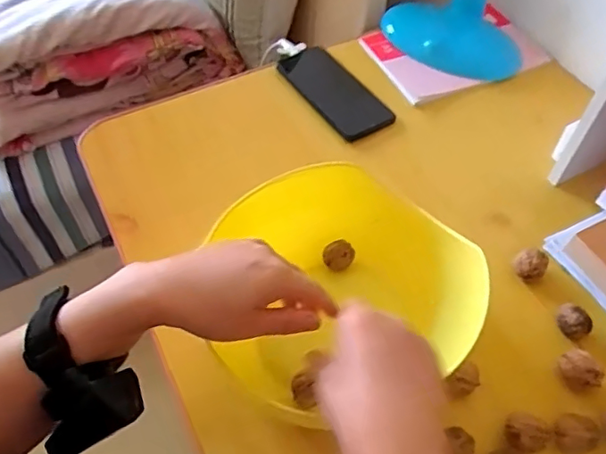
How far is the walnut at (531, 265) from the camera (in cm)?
51.8
